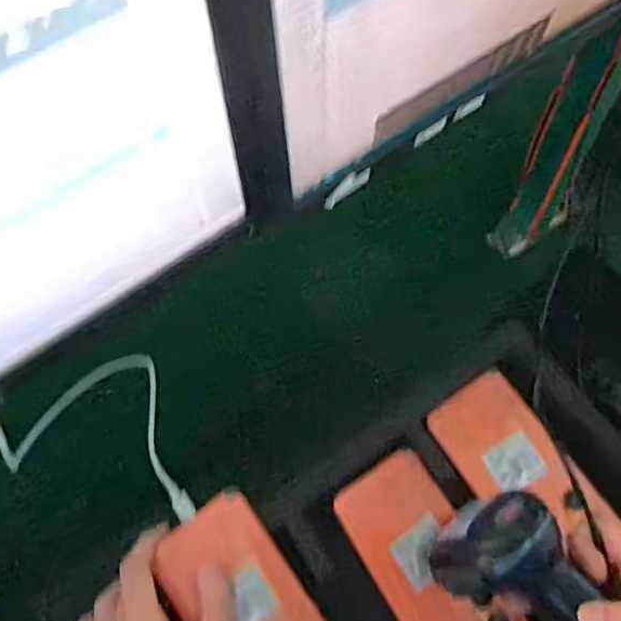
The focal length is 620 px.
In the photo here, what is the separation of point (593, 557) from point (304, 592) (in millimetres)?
201

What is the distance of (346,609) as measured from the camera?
487mm

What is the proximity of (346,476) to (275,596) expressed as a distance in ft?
0.317

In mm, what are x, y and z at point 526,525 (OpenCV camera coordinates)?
(135, 130, 404)

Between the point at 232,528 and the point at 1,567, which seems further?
the point at 1,567

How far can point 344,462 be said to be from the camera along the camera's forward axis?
514 mm

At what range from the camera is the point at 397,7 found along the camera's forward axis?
0.327 meters

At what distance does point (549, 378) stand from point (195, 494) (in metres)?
0.298

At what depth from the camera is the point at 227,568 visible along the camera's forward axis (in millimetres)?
475

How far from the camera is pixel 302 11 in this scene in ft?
0.895

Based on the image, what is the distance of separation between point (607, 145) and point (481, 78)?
18.26 inches

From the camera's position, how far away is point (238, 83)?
0.300 m

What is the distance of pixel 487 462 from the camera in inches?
20.03

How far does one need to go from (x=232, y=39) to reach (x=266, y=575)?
375mm

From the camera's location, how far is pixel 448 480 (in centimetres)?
50.7

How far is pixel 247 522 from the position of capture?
0.489 m

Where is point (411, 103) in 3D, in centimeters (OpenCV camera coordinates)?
(7.3, -15.1, 42.8)

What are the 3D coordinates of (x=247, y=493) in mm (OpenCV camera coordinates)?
(-48, 135, 499)

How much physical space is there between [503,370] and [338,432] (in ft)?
0.487
